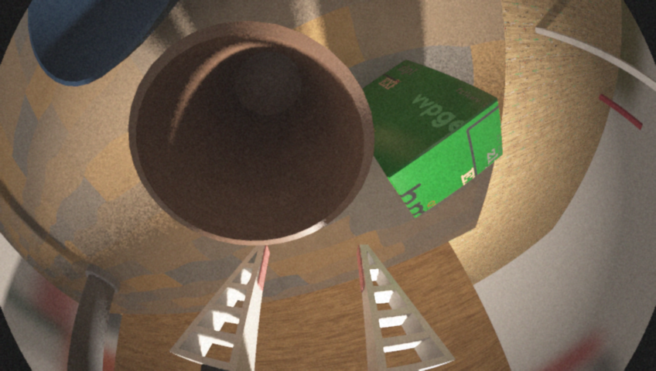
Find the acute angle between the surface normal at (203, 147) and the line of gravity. 84°
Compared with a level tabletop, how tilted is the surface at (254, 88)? 0°
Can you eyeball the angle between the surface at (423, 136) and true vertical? 0°
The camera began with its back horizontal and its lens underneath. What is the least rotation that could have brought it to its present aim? 41°
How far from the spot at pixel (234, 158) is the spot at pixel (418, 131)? 8.9 centimetres
